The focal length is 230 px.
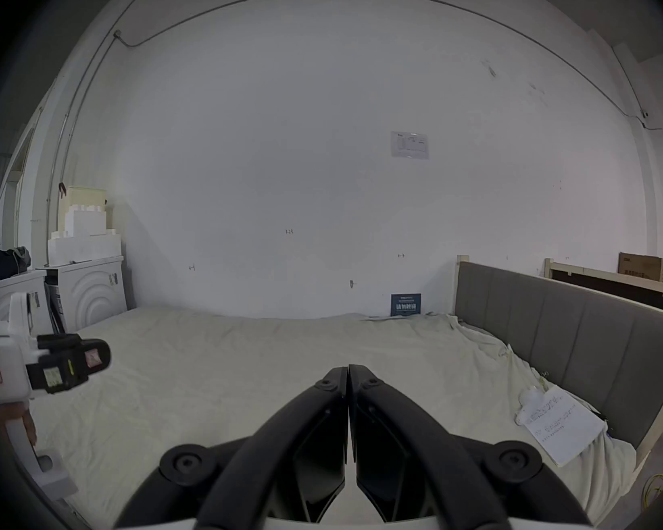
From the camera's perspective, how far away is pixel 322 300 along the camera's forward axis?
4.177ft

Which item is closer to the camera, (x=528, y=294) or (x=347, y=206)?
(x=528, y=294)

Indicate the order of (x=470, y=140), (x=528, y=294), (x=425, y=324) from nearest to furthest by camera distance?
(x=528, y=294)
(x=425, y=324)
(x=470, y=140)

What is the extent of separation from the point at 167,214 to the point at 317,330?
1217 millimetres

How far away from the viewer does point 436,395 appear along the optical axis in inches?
19.97

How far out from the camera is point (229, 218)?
4.073ft

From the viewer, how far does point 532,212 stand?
1.159 m

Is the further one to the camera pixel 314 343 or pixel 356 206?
pixel 356 206

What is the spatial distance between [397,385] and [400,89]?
1553mm

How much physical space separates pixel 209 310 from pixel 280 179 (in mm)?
901

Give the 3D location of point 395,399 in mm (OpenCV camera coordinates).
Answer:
(22, 48, 70)

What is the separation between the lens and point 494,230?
1193mm

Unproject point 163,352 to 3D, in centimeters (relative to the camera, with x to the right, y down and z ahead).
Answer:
(-66.9, 33.4, 70.9)

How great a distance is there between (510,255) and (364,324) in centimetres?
108.7

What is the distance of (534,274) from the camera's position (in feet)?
3.959

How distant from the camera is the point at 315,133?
116.8cm

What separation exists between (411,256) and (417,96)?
1.022 meters

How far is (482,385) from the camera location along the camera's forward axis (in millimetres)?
497

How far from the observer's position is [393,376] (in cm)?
62.5

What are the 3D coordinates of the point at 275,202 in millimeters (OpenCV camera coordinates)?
(-313, -345, 1222)

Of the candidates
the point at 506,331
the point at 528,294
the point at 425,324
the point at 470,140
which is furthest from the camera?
the point at 470,140

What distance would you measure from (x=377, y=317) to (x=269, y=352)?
0.624 m

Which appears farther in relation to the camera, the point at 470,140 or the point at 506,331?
the point at 470,140
